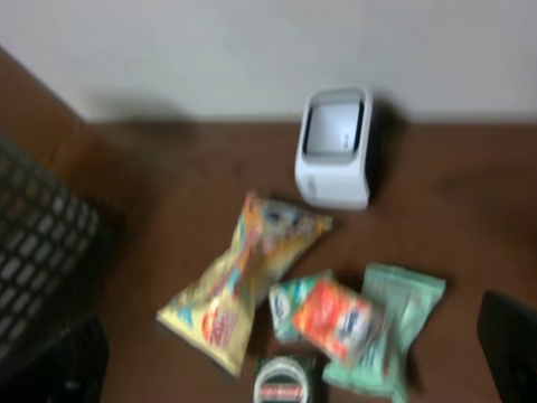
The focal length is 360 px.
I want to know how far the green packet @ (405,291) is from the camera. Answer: Estimated at 13.1 inches.
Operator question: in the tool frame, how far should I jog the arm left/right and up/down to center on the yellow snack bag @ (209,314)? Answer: It's 2.9 inches left and 7.3 inches down in the gripper's frame.
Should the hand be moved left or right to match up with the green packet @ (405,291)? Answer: Right, that's it.
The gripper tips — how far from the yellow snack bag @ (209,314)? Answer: Roughly 11.6 inches.
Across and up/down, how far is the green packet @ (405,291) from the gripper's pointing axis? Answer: Aligning the claw with the green packet @ (405,291) in the gripper's own frame takes 4.4 inches right and 5.6 inches down.
